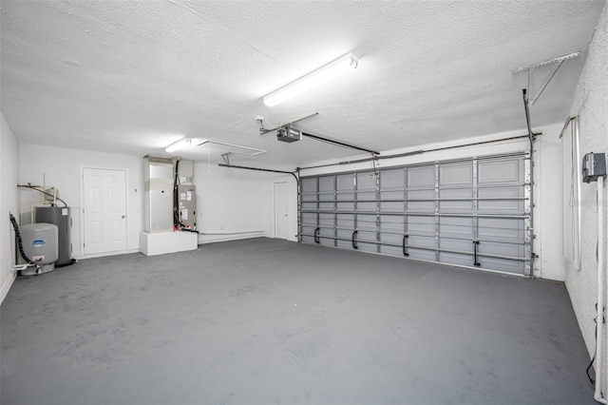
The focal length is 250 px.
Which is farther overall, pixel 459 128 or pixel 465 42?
pixel 459 128

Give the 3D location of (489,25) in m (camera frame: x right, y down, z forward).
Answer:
(1.36, -1.30, 1.81)

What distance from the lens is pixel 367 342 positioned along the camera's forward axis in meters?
2.30

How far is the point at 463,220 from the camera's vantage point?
512cm

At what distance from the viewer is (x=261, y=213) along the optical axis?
968cm

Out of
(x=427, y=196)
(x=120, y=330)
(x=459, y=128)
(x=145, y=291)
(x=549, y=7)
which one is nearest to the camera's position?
(x=549, y=7)

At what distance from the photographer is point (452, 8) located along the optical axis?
64.8 inches

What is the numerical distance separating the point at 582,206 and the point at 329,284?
3027 millimetres

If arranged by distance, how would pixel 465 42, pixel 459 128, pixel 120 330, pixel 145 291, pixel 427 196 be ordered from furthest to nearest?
pixel 427 196 → pixel 459 128 → pixel 145 291 → pixel 120 330 → pixel 465 42

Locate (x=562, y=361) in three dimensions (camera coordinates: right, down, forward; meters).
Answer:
(2.12, 1.30, 2.02)

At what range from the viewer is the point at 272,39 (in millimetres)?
1938

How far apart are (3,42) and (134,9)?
47.8 inches

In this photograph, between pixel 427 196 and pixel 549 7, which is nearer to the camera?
pixel 549 7

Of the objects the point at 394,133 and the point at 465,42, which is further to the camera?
the point at 394,133

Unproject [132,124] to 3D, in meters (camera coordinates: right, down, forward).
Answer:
(-2.73, -1.25, 3.94)

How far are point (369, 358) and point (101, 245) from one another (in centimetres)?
677

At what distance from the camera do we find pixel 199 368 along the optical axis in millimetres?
1954

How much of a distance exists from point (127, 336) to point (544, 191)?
20.9ft

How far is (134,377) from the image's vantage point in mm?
1852

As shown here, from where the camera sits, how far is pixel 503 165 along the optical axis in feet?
15.3

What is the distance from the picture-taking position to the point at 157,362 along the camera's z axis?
202 cm

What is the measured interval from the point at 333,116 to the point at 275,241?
5523mm

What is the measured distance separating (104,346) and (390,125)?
4660 mm
